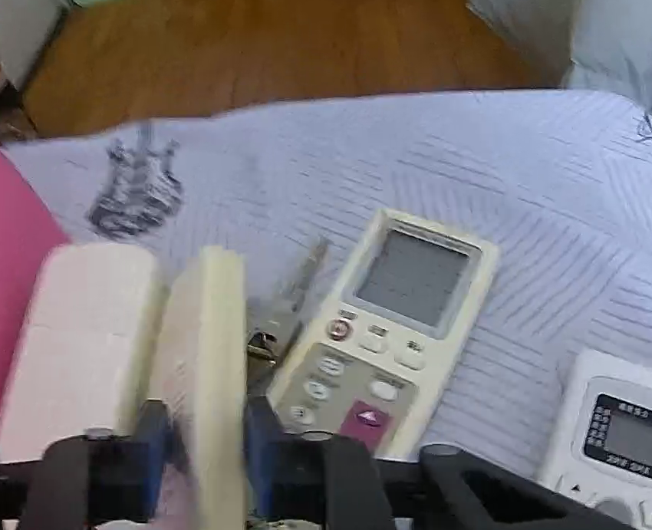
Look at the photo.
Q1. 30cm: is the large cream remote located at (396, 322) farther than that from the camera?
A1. no

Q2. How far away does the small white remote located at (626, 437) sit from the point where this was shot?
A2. about 15.3cm

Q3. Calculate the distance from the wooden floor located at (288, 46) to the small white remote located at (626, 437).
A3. about 159.0cm

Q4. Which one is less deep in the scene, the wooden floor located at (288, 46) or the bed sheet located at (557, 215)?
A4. the bed sheet

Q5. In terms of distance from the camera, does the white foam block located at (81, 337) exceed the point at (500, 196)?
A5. no

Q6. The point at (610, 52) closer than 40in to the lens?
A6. yes

